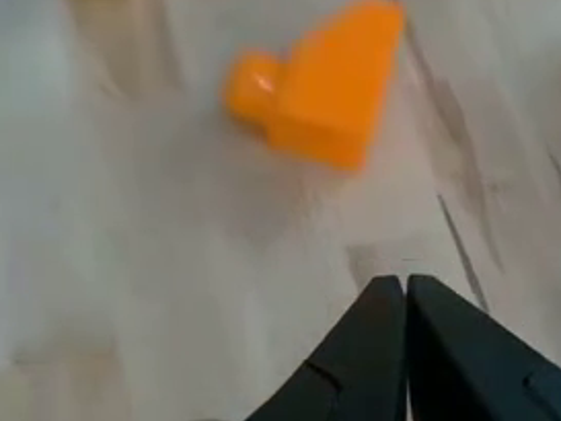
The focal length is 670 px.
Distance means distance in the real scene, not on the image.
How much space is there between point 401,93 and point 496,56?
5.1cm

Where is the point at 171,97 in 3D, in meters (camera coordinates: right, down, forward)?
(-0.043, -0.046, 0.275)

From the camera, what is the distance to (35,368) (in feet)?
0.768

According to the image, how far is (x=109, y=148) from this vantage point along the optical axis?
26.5 centimetres

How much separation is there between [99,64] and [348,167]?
109mm

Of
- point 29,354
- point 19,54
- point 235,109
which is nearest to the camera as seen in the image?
point 29,354

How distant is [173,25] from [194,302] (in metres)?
0.120

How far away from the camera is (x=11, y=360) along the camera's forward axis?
0.235 metres

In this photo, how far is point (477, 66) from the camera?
291 mm

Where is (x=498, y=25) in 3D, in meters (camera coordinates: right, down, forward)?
(0.101, -0.086, 0.301)

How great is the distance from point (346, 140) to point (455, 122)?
0.062 meters

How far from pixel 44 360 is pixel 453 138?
0.580ft

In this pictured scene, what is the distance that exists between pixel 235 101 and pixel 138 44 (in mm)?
58

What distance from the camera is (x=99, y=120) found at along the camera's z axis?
26.9 cm

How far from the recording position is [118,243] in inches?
9.91

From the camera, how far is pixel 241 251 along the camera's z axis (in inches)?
9.98

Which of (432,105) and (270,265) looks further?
(432,105)

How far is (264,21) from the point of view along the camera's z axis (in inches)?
11.49

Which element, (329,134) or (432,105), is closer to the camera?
(329,134)

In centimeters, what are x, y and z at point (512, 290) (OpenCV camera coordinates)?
(9.1, 3.1, 25.4)

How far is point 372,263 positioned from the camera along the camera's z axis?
0.255 m

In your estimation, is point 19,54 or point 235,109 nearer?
point 235,109

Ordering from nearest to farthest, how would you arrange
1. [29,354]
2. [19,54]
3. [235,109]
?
[29,354]
[235,109]
[19,54]
